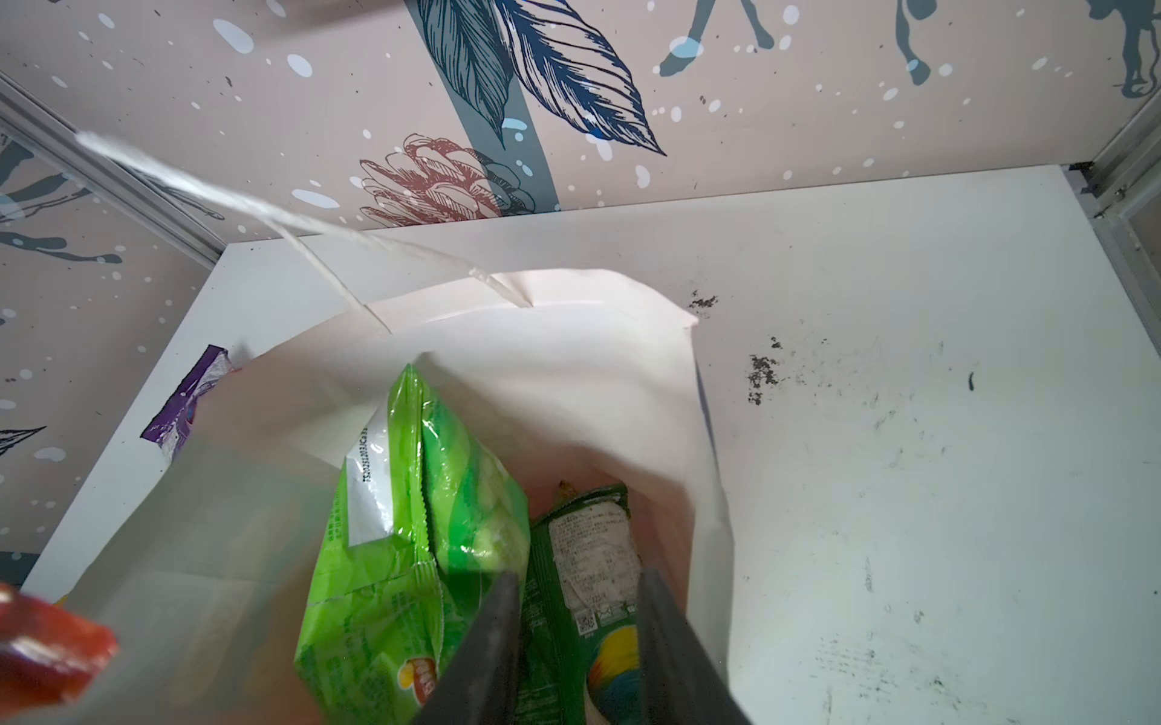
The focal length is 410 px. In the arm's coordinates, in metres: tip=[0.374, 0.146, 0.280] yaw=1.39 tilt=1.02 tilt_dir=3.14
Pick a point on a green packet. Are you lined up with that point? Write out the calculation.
Green packet: pixel (429, 512)
Where the gripper would land if lowered vertically: (665, 602)
Error right in the image ~ -0.069 m
Error up in the image ~ 0.026 m
Image right, in the arm's axes = (cos(yaw), sin(yaw)) = (cos(1.39), sin(1.39)) = (0.180, 0.984)
Image up, in the arm's axes = (-sin(yaw), cos(yaw)) = (-0.984, 0.180)
Move = error right * image right + error up * image up = -0.069 * (0.180, 0.984) + 0.026 * (-0.984, 0.180) = (-0.038, -0.063) m
Goal = tip + move = (0.374, 0.146) + (-0.038, -0.063) = (0.336, 0.083) m
Distance to move = sqrt((-0.038)**2 + (-0.063)**2) = 0.074 m
Lined up (within 0.02 m)? 0.074 >= 0.02, so no
